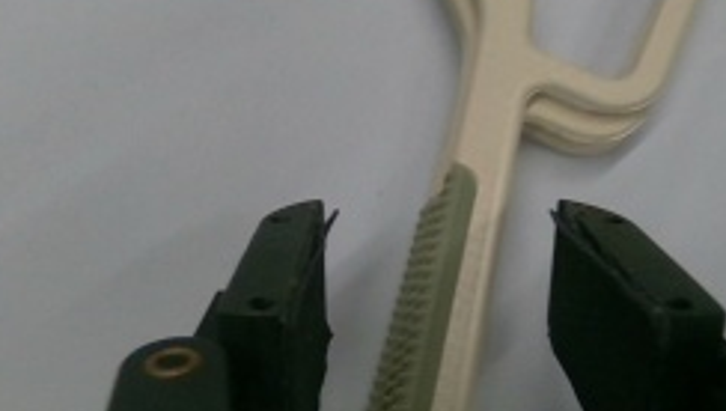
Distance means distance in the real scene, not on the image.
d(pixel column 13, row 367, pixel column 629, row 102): 126 mm
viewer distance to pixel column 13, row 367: 115 mm
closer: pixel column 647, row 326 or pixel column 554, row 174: pixel column 647, row 326
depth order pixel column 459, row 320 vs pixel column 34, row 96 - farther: pixel column 34, row 96
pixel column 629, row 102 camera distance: 128 mm
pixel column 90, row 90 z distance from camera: 138 mm
